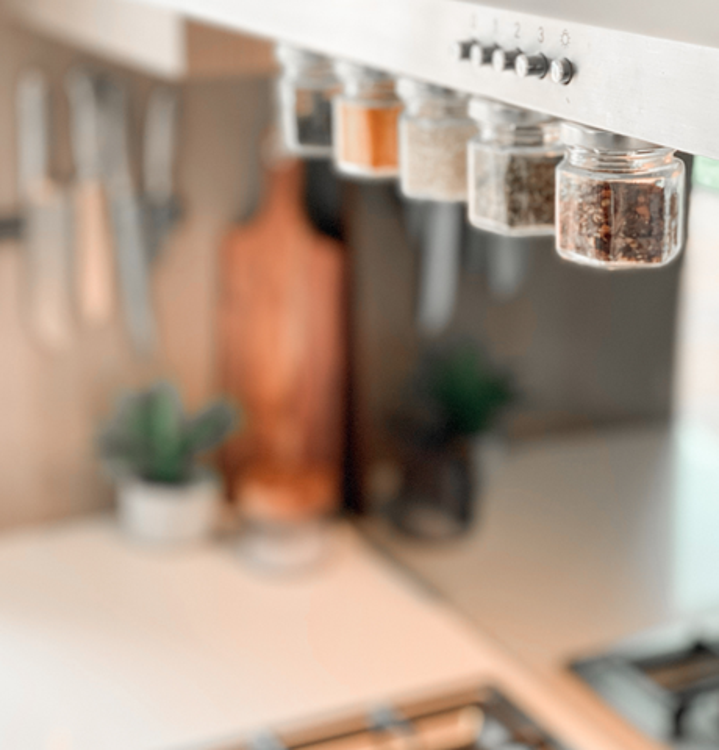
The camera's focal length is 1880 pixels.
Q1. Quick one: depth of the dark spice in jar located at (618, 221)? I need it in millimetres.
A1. 859

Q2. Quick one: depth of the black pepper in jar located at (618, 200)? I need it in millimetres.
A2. 859

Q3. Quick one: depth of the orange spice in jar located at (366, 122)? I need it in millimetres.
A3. 1073

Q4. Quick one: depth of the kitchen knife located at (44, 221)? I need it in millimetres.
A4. 1832

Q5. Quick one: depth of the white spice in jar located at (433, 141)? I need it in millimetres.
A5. 1027

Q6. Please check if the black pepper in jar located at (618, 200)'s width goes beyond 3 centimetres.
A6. yes

